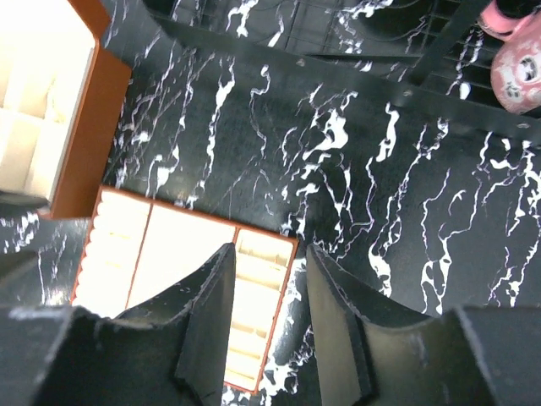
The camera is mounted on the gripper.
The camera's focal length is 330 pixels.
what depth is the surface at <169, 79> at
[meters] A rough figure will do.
0.36
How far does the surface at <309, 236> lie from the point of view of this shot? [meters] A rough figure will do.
0.34
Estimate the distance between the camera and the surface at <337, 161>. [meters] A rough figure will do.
0.34
